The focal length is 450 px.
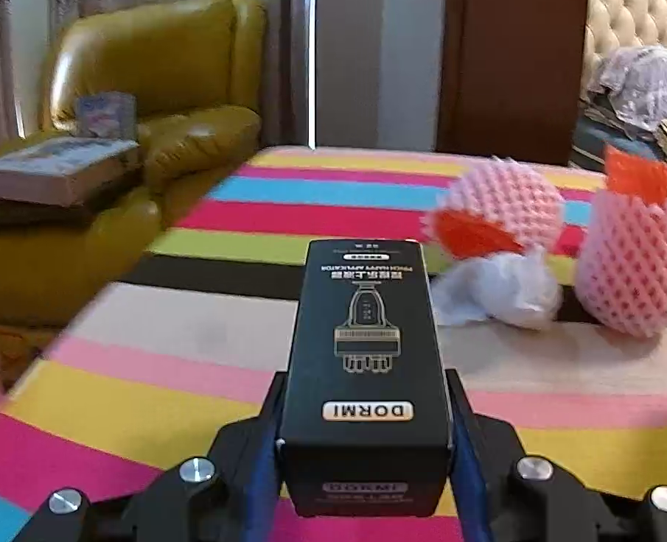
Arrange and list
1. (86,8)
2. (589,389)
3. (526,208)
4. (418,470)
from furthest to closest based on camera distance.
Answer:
(86,8) > (526,208) > (589,389) > (418,470)

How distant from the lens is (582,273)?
9.31 inches

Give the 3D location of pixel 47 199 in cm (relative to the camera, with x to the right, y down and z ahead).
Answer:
(-63.6, -15.6, 85.3)

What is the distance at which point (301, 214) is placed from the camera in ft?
1.253

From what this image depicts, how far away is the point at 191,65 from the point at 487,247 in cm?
137.9

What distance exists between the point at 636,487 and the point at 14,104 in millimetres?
1795

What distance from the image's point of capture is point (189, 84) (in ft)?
4.437

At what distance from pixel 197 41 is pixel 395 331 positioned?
150.0 cm

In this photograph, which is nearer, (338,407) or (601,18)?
(338,407)

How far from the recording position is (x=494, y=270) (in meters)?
0.233

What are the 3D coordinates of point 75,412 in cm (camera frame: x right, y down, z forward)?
(-12.6, 6.8, 18.7)

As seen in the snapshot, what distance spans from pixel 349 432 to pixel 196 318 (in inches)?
7.11

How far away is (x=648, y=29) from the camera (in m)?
1.576

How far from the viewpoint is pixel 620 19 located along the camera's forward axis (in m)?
1.572

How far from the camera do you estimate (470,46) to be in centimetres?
68.3

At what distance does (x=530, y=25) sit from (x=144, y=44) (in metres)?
1.213

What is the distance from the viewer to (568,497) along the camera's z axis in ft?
0.213

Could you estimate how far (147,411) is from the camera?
19.0cm

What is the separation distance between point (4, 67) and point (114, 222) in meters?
0.894

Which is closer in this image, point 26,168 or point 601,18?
point 26,168

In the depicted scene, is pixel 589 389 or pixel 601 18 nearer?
pixel 589 389

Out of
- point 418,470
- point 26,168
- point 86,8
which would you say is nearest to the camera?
point 418,470

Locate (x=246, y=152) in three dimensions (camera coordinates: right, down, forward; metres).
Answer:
(-0.226, -0.302, 1.125)
